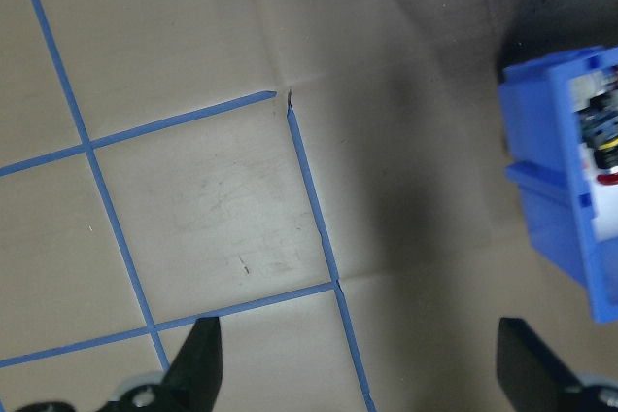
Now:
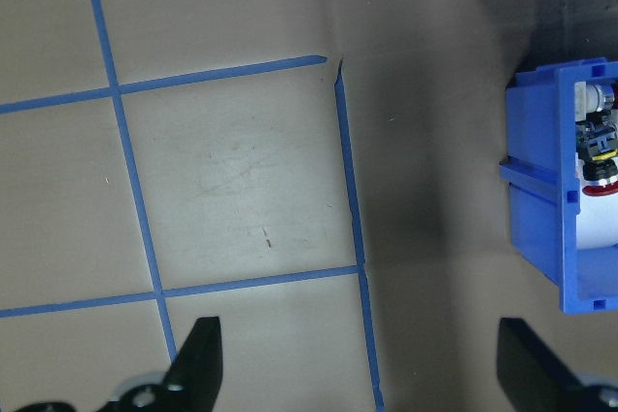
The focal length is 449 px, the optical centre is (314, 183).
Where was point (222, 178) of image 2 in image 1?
[195, 214]
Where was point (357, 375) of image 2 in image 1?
[347, 386]
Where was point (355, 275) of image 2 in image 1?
[331, 291]
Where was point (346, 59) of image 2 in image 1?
[294, 91]
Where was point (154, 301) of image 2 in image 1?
[148, 336]
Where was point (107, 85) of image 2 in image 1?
[79, 142]
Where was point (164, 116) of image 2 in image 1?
[135, 163]
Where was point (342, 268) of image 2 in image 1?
[318, 286]
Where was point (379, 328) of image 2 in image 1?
[362, 339]
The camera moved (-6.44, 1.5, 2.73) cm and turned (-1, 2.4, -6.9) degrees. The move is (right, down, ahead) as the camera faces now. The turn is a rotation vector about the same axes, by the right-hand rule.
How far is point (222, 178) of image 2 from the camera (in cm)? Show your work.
In image 1: (195, 214)
Lens distortion: small
Corrected for the turn = (195, 214) rotated by (1, -2.4, 6.9) degrees = (172, 191)
Shift in x = 172 - 222 = -50 px
Pixels from centre = 172 - 314 = -142 px
Depth = (focal length * move right - pixels from centre * move ahead) / shift = (449 * (-6.44) - (-142) * 2.73) / (-50) = (-2891.56 - (-387.66)) / (-50) = -2503.9 / (-50) = 50.1 cm
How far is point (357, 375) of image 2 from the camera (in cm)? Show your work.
In image 1: (347, 386)
Lens distortion: small
Corrected for the turn = (347, 386) rotated by (1, -2.4, 6.9) degrees = (304, 378)
Shift in x = 304 - 357 = -53 px
Pixels from centre = 304 - 314 = -10 px
Depth = (focal length * move right - pixels from centre * move ahead) / shift = (449 * (-6.44) - (-10) * 2.73) / (-53) = (-2891.56 - (-27.3)) / (-53) = -2864.26 / (-53) = 54.0 cm
